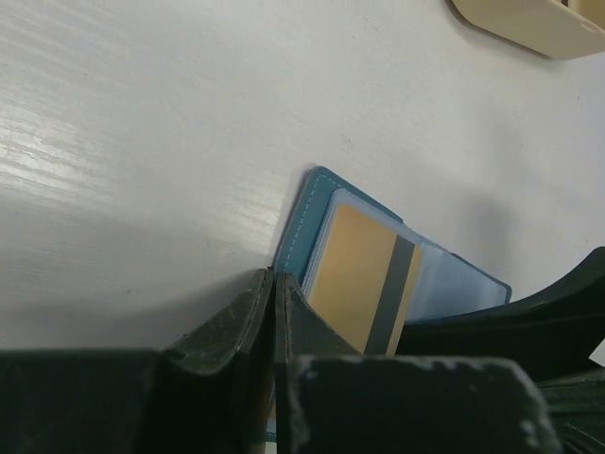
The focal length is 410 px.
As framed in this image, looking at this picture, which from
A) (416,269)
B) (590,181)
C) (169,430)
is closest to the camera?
(169,430)

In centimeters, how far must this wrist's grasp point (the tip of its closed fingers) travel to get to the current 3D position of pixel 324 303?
2.6

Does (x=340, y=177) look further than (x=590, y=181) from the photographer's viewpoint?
No

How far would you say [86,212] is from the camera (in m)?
0.114

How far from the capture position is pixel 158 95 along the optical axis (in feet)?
0.412

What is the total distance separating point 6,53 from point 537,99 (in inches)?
12.53

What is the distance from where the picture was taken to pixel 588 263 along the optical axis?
202 mm

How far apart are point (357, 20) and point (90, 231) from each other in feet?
0.463

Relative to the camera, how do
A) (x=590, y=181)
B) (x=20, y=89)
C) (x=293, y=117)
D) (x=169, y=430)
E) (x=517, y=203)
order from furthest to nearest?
(x=590, y=181)
(x=517, y=203)
(x=293, y=117)
(x=20, y=89)
(x=169, y=430)

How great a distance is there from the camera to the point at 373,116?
7.45 inches

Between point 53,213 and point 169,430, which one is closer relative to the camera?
point 169,430

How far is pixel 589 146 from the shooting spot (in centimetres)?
37.1

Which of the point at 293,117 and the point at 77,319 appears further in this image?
the point at 293,117

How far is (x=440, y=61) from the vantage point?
221 millimetres

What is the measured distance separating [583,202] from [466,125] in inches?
7.97

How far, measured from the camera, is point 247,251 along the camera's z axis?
0.486 feet

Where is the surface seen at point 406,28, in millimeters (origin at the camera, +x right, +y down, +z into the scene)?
(50, -97, 202)

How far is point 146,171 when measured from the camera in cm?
12.4

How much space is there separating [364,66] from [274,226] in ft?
0.283

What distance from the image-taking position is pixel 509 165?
0.276m

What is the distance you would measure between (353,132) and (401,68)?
4.8cm

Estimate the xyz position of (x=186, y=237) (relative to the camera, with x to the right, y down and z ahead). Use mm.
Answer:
(-38, 4, 133)

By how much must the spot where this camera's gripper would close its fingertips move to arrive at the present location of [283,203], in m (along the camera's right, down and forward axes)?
(0.001, -0.027, 0.009)

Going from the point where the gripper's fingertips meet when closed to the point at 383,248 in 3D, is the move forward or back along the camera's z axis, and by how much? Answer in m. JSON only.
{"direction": "forward", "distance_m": 0.035}

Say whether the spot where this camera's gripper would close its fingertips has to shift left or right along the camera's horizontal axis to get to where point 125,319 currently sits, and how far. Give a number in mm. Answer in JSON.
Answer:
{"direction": "left", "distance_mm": 44}

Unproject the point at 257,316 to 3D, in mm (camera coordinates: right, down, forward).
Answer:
(-11, 22, 99)

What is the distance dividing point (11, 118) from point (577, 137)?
1.309 ft
